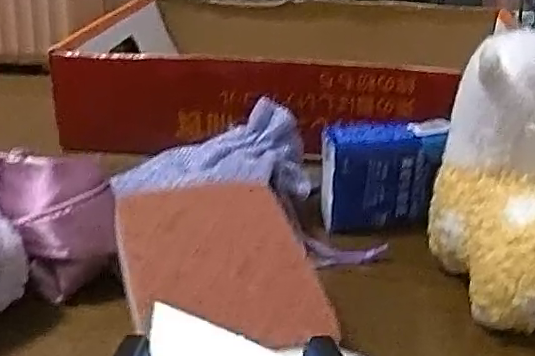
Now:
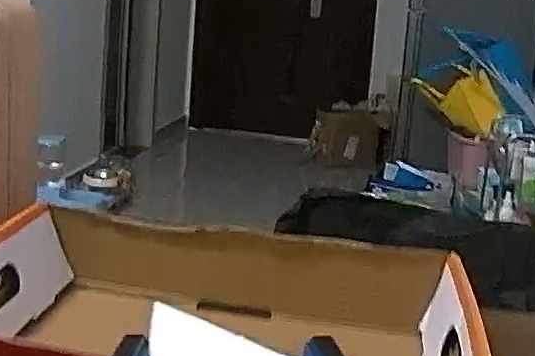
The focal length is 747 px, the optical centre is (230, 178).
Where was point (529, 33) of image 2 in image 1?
out of view
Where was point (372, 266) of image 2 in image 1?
[436, 23]
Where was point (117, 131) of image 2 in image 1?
hidden
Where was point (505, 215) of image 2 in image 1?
out of view
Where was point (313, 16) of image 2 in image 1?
out of view
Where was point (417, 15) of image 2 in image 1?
out of view
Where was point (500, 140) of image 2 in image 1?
out of view
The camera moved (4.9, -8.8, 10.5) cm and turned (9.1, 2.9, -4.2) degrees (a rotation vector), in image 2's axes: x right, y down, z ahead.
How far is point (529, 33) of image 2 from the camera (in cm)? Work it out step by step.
Match in image 1: out of view, so can't triangulate
Depth by eye ≈ 281.7 cm
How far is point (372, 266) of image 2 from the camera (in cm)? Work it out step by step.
Match in image 1: (436, 23)
Lens distortion: too large to triangulate
Depth by eye ≈ 55.0 cm
